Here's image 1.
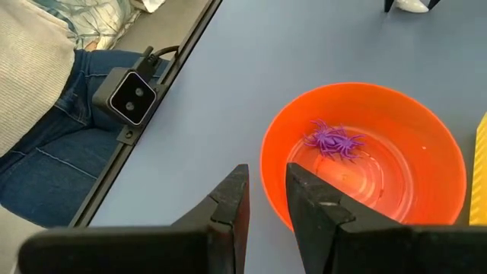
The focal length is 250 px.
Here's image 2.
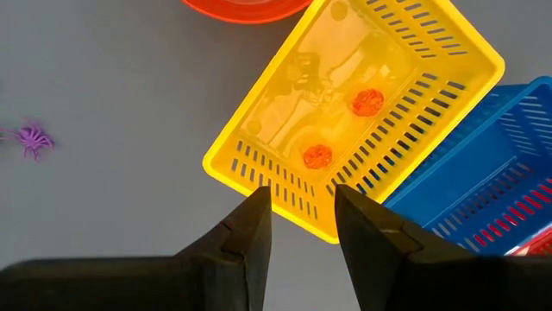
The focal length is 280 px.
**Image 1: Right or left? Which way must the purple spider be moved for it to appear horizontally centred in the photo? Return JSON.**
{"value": "left"}

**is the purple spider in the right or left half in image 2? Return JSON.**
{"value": "left"}

